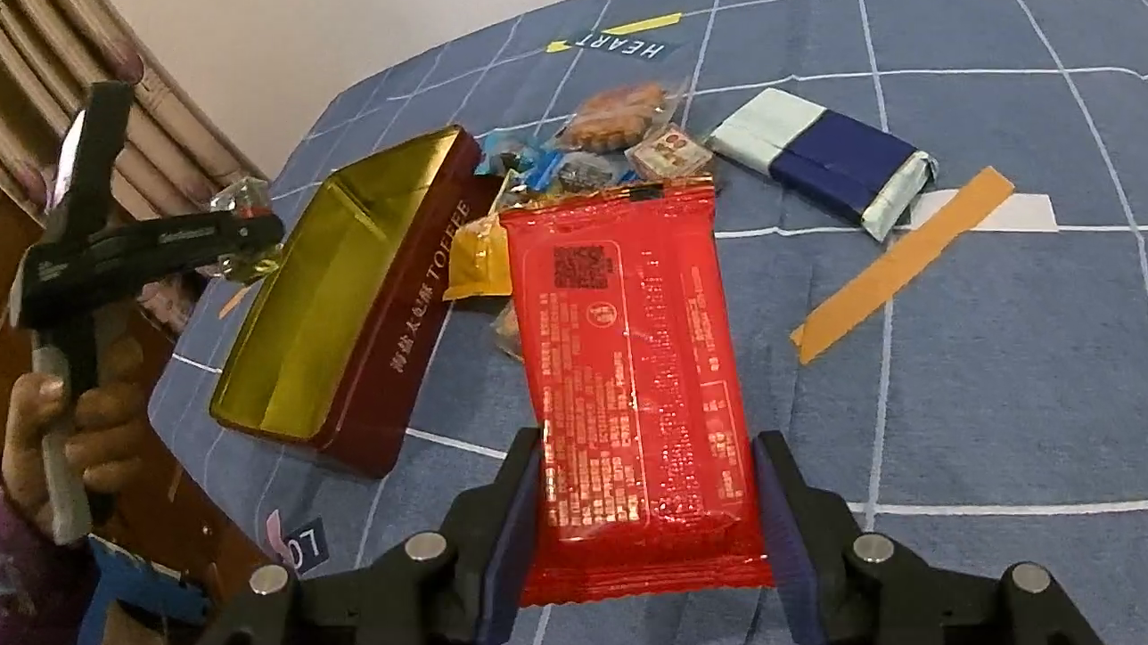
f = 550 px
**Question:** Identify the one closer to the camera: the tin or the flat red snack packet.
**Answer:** The flat red snack packet.

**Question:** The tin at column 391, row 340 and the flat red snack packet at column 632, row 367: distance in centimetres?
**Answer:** 20.4 cm.

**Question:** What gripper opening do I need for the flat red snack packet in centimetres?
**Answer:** 4.8 cm.

